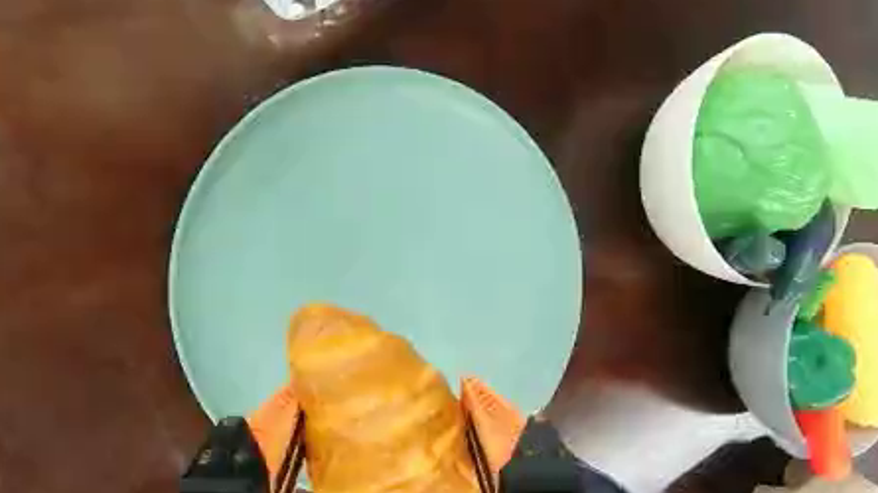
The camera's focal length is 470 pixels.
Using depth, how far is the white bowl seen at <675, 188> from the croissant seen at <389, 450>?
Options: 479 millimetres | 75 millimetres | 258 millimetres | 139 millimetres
258 millimetres
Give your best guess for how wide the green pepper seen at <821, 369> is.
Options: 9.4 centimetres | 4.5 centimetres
4.5 centimetres
